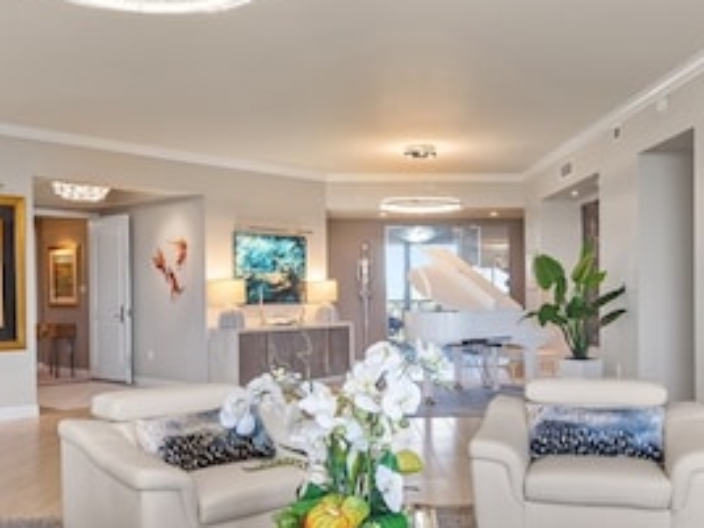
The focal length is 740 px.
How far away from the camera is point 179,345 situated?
32.3ft

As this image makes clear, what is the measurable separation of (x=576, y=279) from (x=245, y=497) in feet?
16.6

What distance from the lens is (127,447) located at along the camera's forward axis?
3.33 metres

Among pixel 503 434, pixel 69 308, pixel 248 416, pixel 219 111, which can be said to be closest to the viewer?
pixel 248 416

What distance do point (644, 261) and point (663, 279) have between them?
0.29 m

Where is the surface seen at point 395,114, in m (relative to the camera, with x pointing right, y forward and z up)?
(0.43, 7.18, 1.42)

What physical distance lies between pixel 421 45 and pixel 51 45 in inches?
102

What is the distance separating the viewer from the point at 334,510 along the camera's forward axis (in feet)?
6.19

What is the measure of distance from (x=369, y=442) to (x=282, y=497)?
157 cm

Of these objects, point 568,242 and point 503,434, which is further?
point 568,242

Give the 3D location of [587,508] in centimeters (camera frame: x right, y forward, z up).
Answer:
(110, 338, -114)

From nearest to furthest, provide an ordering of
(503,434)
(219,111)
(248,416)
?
(248,416) → (503,434) → (219,111)

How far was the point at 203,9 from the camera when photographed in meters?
3.08

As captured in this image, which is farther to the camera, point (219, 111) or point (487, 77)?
point (219, 111)

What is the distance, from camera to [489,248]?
42.4ft

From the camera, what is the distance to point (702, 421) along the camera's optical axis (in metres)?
3.63

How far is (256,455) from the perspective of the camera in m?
3.75

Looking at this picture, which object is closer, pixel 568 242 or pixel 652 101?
pixel 652 101

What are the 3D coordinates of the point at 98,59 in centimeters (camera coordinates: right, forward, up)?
(-186, 564, 151)

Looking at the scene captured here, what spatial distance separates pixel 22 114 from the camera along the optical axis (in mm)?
7286

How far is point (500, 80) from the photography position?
609 cm

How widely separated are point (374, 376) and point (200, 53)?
4.12 meters

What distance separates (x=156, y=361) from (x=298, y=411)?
859 centimetres
